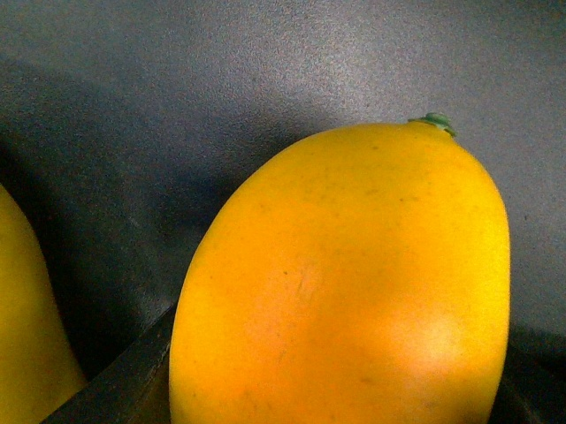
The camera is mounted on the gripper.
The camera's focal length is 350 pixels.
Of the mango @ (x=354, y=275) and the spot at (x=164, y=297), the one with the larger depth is the spot at (x=164, y=297).
